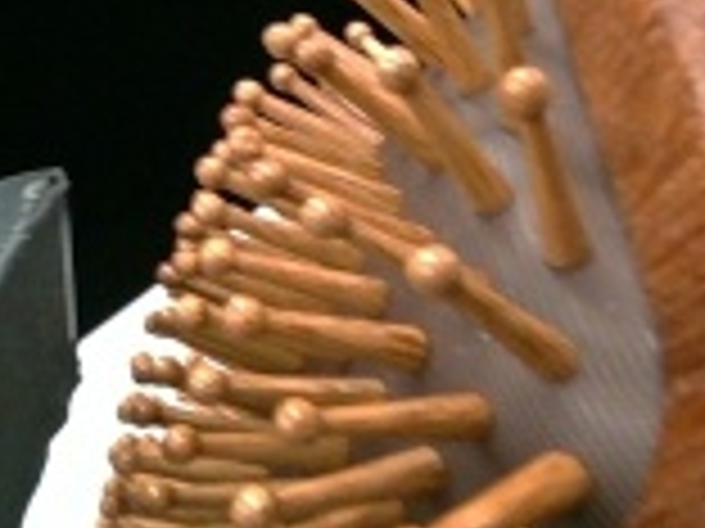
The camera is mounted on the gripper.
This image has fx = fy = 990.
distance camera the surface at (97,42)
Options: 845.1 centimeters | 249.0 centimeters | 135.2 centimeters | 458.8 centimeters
135.2 centimeters
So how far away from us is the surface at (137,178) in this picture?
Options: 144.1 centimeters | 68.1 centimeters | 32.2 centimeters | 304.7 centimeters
144.1 centimeters
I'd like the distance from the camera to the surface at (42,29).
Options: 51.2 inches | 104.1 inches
51.2 inches
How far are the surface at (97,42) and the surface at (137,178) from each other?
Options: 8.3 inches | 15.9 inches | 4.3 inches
8.3 inches
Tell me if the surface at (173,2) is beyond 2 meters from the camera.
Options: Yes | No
No
